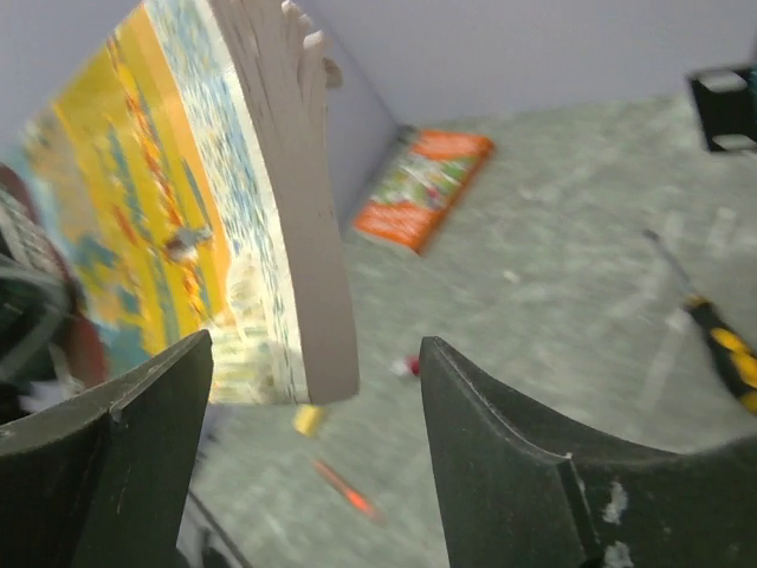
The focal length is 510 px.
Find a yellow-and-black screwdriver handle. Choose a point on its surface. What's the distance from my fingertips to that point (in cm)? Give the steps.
Where the fingertips would meet: at (313, 346), depth ~ 14.9 cm
Yellow-and-black screwdriver handle: at (743, 372), depth ~ 36.8 cm
Ahead = object depth - fingertip depth = 36.8 - 14.9 = 21.9 cm
Right of the fingertips ~ 30.3 cm
Down from the fingertips ~ 4.7 cm
Straight-line distance = sqrt(ahead**2 + right**2 + down**2) = sqrt(21.9**2 + 30.3**2 + 4.7**2) = 37.7 cm
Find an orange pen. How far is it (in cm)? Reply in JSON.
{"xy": [329, 473], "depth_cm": 59.4}
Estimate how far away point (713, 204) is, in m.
0.484
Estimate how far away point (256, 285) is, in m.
0.154
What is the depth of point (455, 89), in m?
0.794
